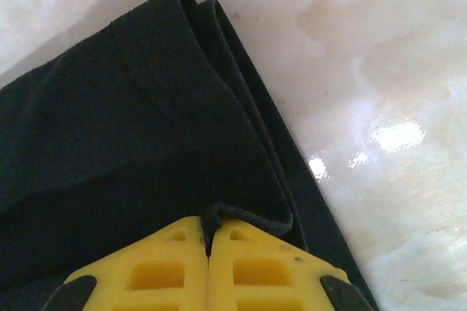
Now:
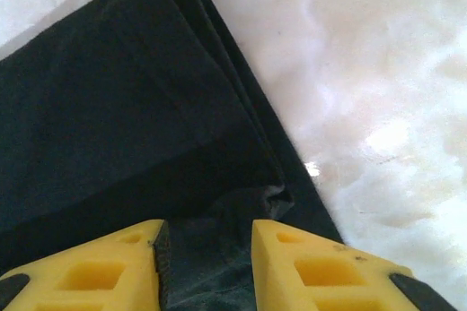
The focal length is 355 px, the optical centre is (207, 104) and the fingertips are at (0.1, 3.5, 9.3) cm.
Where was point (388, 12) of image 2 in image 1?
[452, 75]
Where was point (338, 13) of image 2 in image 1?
[394, 74]
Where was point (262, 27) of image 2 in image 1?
[305, 86]
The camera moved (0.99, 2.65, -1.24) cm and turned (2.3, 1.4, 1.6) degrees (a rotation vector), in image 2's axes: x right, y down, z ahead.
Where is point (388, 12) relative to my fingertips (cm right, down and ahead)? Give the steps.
Match in image 1: (452, 75)
Lens distortion: small
Without the rotation = (452, 75) rotated by (-2.3, -1.4, -1.6) degrees = (438, 83)
Parallax in y = 83 - 12 = 71 px
Pixels from centre = 83 - 104 = -21 px
Depth = (focal length · move down - pixels from centre · move ahead) / parallax = (355 · 2.65 - (-21) · (-1.24)) / 71 = (940.75 - 26.04) / 71 = 914.71 / 71 = 12.9 cm
Right of the camera = (x - centre x) · depth / focal length = (388 - 207) · 12.9 / 355 = 6.6 cm
Down from the camera = (y - centre y) · depth / focal length = (12 - 104) · 12.9 / 355 = -3.3 cm
From the fingertips = (right, down, depth) - fingertips = (6.6, -3.3, 12.9) - (0.1, 3.5, 9.3) = (6.5, -6.8, 3.6) cm
Is that point where the fingertips would close? no
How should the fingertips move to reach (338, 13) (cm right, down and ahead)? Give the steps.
Match in image 1: (394, 74)
Lens distortion: small
Without the rotation = (394, 74) rotated by (-2.3, -1.4, -1.6) degrees = (382, 84)
Parallax in y = 84 - 13 = 71 px
Pixels from centre = 84 - 104 = -20 px
Depth = (focal length · move down - pixels from centre · move ahead) / parallax = (355 · 2.65 - (-20) · (-1.24)) / 71 = (940.75 - 24.8) / 71 = 915.95 / 71 = 12.9 cm
Right of the camera = (x - centre x) · depth / focal length = (338 - 207) · 12.9 / 355 = 4.8 cm
Down from the camera = (y - centre y) · depth / focal length = (13 - 104) · 12.9 / 355 = -3.3 cm
From the fingertips = (right, down, depth) - fingertips = (4.8, -3.3, 12.9) - (0.1, 3.5, 9.3) = (4.7, -6.8, 3.6) cm
Is that point where the fingertips would close? no
